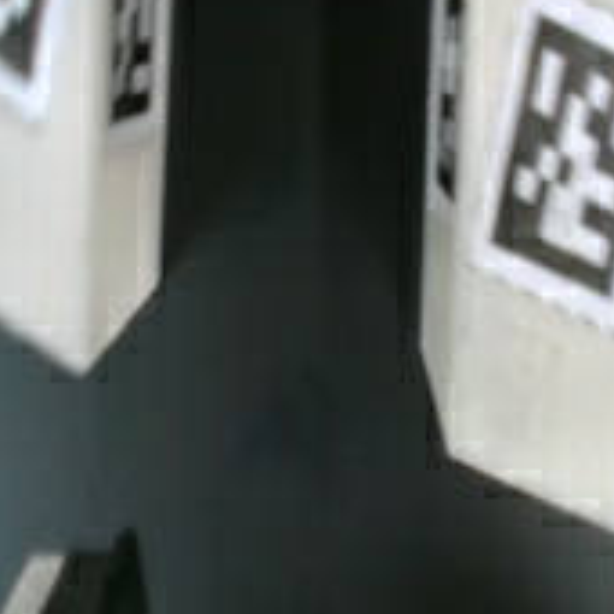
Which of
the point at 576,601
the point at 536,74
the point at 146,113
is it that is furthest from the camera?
the point at 576,601

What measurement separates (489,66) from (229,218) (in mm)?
59

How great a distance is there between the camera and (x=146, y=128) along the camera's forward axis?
0.109m

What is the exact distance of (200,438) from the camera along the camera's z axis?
0.424 ft

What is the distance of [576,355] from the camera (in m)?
0.087

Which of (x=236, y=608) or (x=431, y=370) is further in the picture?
(x=236, y=608)

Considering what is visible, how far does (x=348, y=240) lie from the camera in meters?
0.121

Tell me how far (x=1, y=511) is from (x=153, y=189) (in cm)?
5.7

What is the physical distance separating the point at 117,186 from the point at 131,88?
1.0 cm

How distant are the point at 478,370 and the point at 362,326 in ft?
0.125

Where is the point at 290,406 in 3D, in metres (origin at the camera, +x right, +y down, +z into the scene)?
(-0.004, 0.012, 0.127)

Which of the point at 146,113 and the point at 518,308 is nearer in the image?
the point at 518,308

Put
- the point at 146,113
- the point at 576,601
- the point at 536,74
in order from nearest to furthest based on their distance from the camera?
1. the point at 536,74
2. the point at 146,113
3. the point at 576,601

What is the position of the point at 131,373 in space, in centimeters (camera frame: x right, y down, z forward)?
(-3.8, 0.8, 12.8)

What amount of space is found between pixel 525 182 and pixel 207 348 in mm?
71

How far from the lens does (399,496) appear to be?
0.422ft

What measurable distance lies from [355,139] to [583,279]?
0.161 ft

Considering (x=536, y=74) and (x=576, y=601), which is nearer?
(x=536, y=74)

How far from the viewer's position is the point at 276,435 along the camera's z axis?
128 mm

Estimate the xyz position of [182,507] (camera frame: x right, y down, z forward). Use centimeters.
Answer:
(-2.8, 2.5, 13.2)

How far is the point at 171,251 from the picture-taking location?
124 millimetres

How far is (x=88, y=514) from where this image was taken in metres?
0.133

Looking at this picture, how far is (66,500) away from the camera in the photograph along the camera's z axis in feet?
0.436
